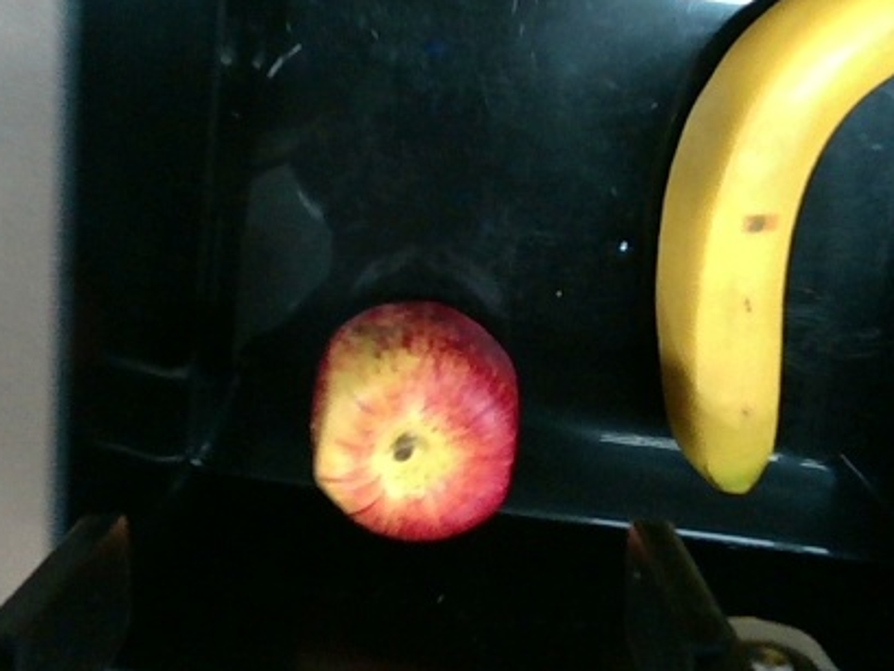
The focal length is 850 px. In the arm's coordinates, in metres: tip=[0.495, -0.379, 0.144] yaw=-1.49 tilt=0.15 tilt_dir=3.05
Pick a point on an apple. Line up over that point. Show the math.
Apple: at (416, 409)
Spot straight below the gripper: (403, 390)
Offset right in the image ≈ 0.004 m
Offset up in the image ≈ -0.006 m
Image right, in the arm's axes = (cos(yaw), sin(yaw)) = (cos(-1.49), sin(-1.49)) = (0.081, -0.997)
Image up, in the arm's axes = (-sin(yaw), cos(yaw)) = (0.997, 0.081)
Move = offset right × image right + offset up × image up = 0.004 × (0.081, -0.997) + (-0.006) × (0.997, 0.081) = (-0.006, -0.004) m
Goal = tip + move = (0.495, -0.379) + (-0.006, -0.004) = (0.489, -0.383) m
Length of the move = √((-0.006)² + (-0.004)²) = 0.007 m
Lined up before moving (within 0.02 m)? 0.007 < 0.02, so yes
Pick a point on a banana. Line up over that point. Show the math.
Banana: at (857, 22)
Spot straight below the gripper: (403, 390)
Offset right in the image ≈ 0.134 m
Offset up in the image ≈ 0.103 m
Image right, in the arm's axes = (cos(yaw), sin(yaw)) = (cos(-1.49), sin(-1.49)) = (0.081, -0.997)
Image up, in the arm's axes = (-sin(yaw), cos(yaw)) = (0.997, 0.081)
Move = offset right × image right + offset up × image up = 0.134 × (0.081, -0.997) + 0.103 × (0.997, 0.081) = (0.114, -0.125) m
Goal = tip + move = (0.495, -0.379) + (0.114, -0.125) = (0.609, -0.504) m
Length of the move = √(0.114² + (-0.125)²) = 0.169 m
Lined up before moving (within 0.02 m)? 0.169 ≥ 0.02, so no
